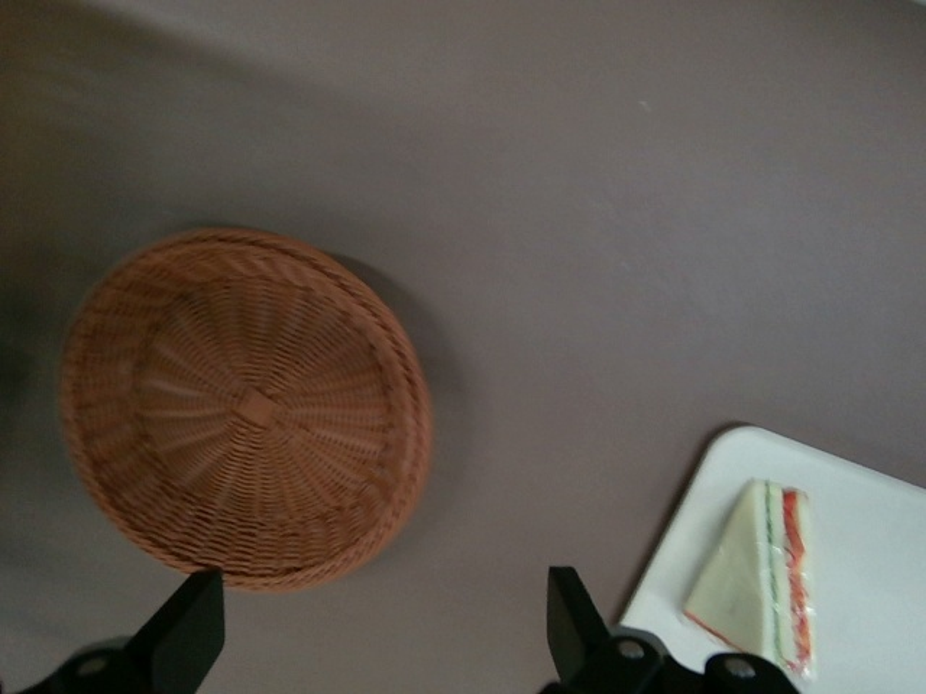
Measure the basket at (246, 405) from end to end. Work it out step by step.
Physical size ≈ 29.1 cm
Opposite edges: (109, 274), (383, 547)
Size in pixels = √((383 - 109)² + (547 - 274)²) = 387 px
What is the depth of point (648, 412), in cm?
47.3
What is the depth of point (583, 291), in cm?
45.4
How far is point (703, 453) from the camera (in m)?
0.479
